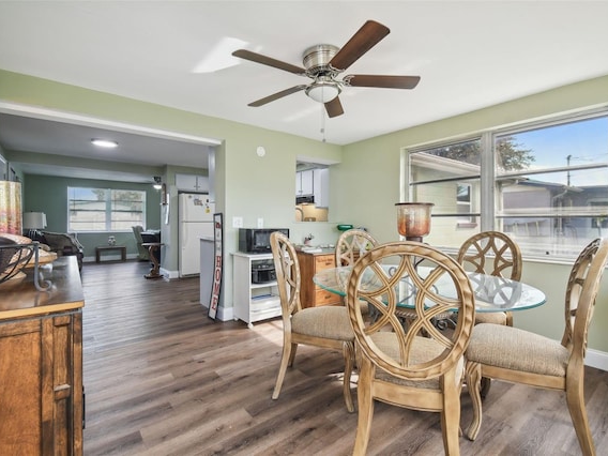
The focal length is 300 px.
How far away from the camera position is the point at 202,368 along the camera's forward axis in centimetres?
243

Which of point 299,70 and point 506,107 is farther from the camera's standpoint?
point 506,107

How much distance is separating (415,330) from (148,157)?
6401mm

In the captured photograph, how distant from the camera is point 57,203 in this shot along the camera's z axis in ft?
26.9

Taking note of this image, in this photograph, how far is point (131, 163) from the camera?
22.4ft

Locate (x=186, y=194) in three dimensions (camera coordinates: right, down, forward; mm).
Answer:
(-2450, -707, 6324)

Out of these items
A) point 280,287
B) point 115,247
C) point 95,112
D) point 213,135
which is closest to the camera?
point 280,287

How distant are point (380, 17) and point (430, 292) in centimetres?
161

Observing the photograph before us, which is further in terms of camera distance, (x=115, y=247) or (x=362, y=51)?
(x=115, y=247)

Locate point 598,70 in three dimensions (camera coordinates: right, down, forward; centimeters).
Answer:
(231, -124, 237)

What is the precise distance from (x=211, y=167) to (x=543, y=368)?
381 centimetres

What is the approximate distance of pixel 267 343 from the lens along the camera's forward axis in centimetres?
296

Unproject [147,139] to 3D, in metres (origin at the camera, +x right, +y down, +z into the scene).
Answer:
(-2.48, -1.40, 4.78)

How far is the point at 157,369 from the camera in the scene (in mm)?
2418

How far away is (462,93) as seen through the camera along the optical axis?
281 cm

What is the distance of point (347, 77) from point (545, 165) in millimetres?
2207

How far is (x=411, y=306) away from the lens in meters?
1.55

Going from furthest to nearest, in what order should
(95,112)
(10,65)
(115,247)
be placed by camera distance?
(115,247)
(95,112)
(10,65)

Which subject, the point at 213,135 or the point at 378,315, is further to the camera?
the point at 213,135

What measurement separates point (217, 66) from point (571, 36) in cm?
244

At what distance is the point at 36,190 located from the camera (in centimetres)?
791

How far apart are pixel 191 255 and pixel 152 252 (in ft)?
2.69

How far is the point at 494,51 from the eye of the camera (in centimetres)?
213
